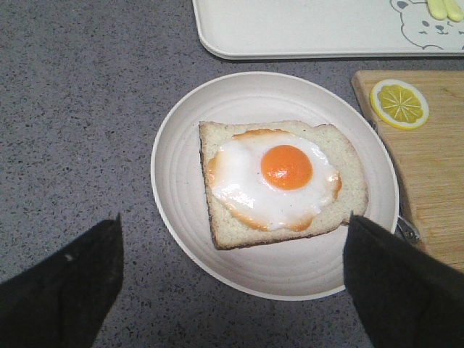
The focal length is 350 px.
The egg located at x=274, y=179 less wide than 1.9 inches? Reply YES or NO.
NO
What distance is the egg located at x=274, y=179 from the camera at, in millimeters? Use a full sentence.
The range from the camera to the egg located at x=274, y=179 is 278 millimeters.
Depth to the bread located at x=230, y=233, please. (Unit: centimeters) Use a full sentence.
From where the picture was taken, the bread located at x=230, y=233 is about 26.1 centimeters away.
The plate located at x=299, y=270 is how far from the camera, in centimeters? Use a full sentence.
The plate located at x=299, y=270 lies at roughly 26.8 centimeters from the camera.
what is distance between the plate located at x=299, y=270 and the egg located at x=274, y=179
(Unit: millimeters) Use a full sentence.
A string stretched from the plate located at x=299, y=270 to the egg located at x=274, y=179 would measure 70 millimeters.
